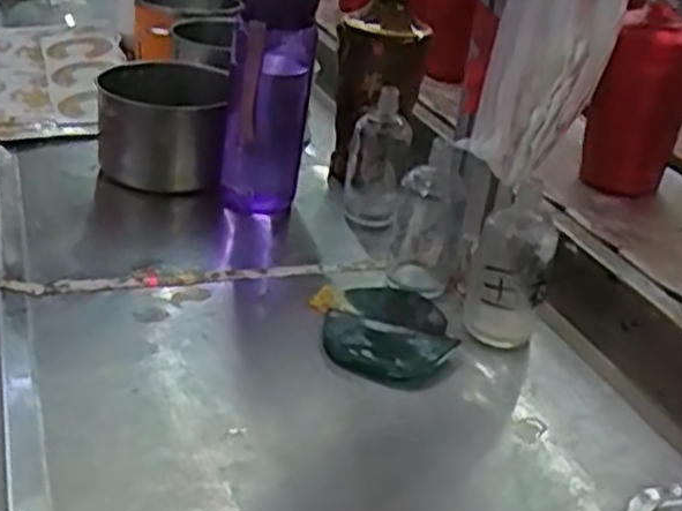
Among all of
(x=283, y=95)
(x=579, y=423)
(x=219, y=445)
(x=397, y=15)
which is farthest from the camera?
(x=397, y=15)

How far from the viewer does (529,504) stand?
484mm

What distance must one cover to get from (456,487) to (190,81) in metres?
0.477

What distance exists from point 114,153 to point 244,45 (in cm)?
17.5

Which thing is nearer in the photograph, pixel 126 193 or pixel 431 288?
pixel 431 288

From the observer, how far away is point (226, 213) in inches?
29.58

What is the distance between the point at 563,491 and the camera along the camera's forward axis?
0.497 meters

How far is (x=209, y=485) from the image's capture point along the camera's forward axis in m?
0.459

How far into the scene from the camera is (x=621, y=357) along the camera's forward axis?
67.1cm

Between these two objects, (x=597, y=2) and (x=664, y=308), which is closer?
(x=597, y=2)

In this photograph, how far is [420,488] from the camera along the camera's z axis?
19.28 inches

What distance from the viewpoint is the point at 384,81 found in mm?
754

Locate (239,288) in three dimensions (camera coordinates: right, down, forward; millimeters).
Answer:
(-77, 25, 635)

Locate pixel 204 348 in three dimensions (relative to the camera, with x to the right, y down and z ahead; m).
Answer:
(-0.092, 0.063, 0.566)

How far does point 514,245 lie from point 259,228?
0.751 ft

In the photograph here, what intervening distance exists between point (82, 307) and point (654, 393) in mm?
422

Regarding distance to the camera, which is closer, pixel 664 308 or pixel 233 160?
pixel 664 308

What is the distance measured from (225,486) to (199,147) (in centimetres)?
35.6

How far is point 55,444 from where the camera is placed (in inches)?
18.64

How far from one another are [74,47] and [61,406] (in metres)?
0.575

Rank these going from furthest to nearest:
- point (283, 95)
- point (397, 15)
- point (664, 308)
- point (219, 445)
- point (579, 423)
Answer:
point (397, 15) > point (283, 95) > point (664, 308) > point (579, 423) > point (219, 445)

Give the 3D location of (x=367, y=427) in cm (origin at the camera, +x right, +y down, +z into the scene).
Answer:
(1.6, 10.5, 52.3)

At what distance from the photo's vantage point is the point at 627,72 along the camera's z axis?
790mm
